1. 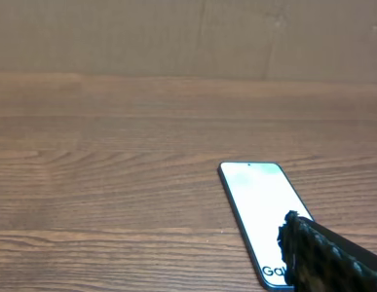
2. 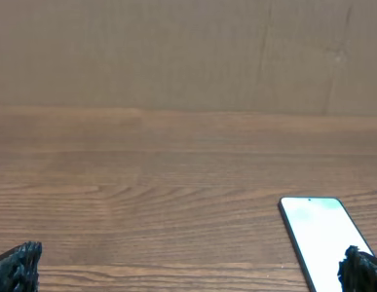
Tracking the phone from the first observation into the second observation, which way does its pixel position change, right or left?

right

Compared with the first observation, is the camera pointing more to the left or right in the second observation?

left

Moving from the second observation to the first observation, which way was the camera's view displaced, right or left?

right

